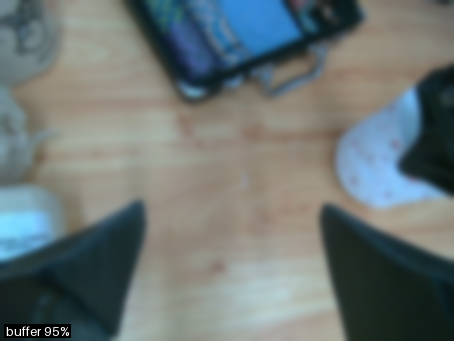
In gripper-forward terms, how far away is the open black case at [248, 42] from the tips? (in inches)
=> 11.4
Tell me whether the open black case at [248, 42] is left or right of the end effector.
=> right
